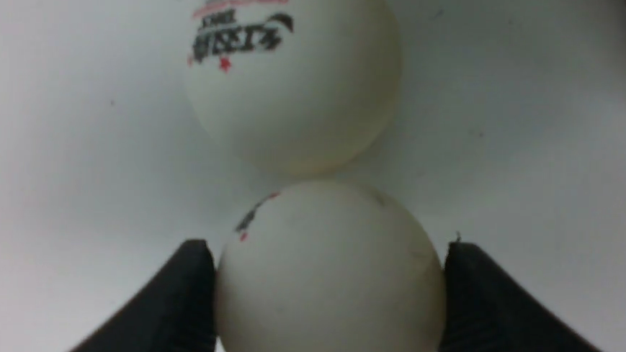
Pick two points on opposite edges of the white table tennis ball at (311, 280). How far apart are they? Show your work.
Actual span ≈ 3.7 cm
Edge pixels: (217, 280), (444, 280)
Span in pixels = 444 − 217 = 227 px
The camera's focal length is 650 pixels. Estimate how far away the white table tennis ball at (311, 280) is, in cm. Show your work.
Distance from the camera = focal length × actual span / span in pixels = 650 × 3.7 / 227 = 10.6 cm
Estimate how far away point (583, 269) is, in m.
0.141
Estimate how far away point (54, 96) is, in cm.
13.9
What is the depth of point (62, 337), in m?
0.140
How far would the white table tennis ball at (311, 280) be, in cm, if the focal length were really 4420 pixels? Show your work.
Distance from the camera = focal length × actual span / span in pixels = 4420 × 3.7 / 227 = 72.0 cm
